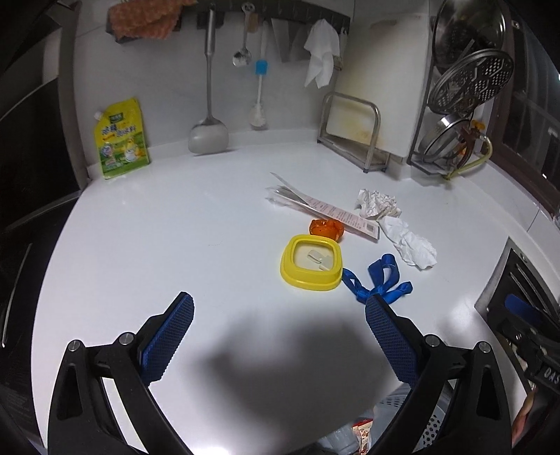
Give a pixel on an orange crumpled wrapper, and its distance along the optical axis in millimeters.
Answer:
(325, 228), 261 millimeters

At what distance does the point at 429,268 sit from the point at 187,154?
56.4 cm

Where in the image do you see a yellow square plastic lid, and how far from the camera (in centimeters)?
[311,261], 25.0 centimeters

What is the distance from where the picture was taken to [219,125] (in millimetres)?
418

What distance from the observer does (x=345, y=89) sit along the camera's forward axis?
46.5cm

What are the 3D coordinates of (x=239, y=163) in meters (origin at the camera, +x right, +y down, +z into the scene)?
(-0.090, -0.158, 0.452)

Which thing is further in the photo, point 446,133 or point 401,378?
point 446,133

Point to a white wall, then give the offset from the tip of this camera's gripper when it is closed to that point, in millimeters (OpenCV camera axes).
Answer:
[157,70], offset (-278, -407, 188)

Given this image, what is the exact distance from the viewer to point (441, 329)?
182 millimetres

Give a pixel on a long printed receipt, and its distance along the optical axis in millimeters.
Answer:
(333, 209), 318 millimeters

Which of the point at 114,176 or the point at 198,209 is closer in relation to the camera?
the point at 198,209

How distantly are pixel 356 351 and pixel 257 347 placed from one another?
0.301 feet

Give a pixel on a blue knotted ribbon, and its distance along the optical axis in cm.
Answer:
(378, 280), 21.8 cm

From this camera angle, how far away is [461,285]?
233mm

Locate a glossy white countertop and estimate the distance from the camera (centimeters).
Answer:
(174,228), 27.7 centimeters

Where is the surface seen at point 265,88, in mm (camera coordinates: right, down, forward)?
(-38, -377, 459)

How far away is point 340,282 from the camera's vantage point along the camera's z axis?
0.23m

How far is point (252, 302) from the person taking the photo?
206mm

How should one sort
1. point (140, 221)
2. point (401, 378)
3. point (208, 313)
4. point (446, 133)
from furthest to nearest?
point (446, 133)
point (140, 221)
point (208, 313)
point (401, 378)

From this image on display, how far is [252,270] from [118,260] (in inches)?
7.14

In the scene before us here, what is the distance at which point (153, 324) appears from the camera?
0.07 metres

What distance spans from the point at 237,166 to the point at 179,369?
39.1cm

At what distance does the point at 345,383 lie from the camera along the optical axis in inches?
5.79
